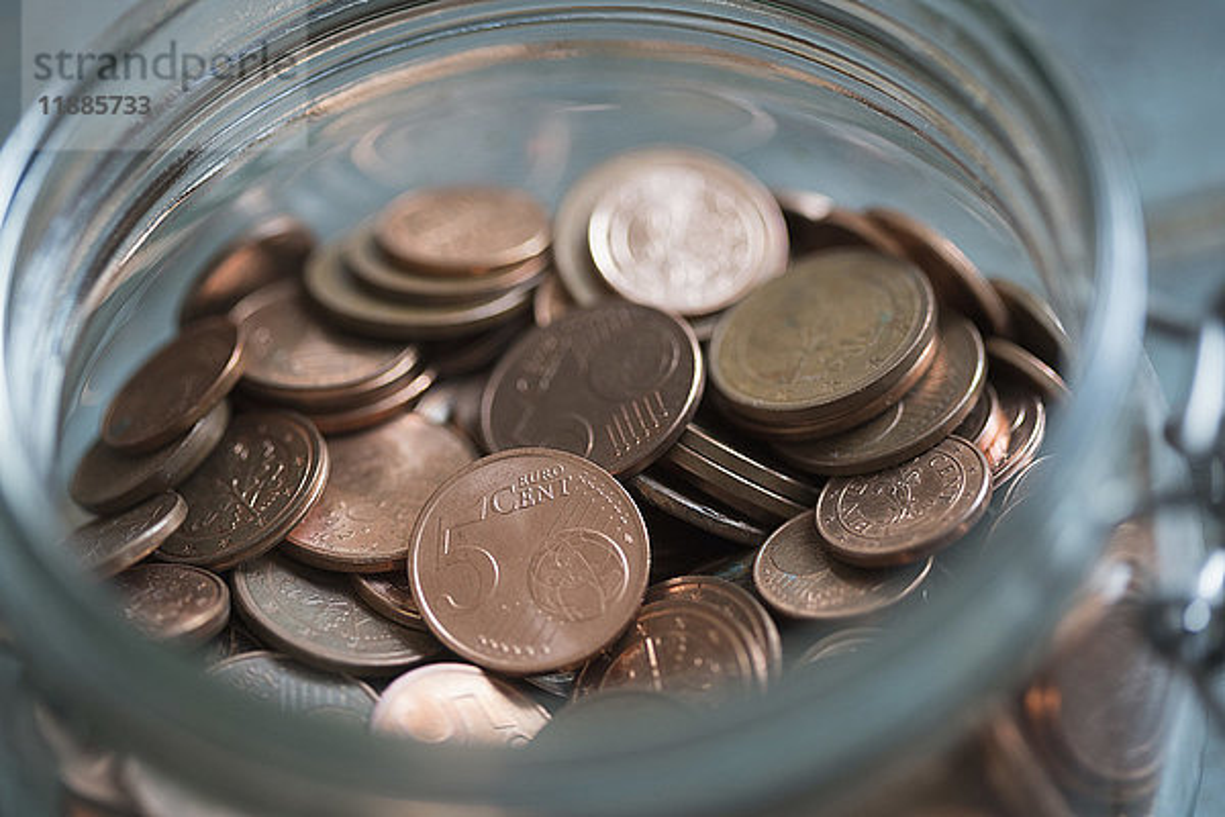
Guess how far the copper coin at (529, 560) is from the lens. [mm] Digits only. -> 173
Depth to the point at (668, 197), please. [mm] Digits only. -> 219
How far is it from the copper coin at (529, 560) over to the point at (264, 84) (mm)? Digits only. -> 58
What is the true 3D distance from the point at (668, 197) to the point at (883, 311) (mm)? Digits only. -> 40
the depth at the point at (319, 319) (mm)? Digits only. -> 208
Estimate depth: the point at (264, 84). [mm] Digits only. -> 196
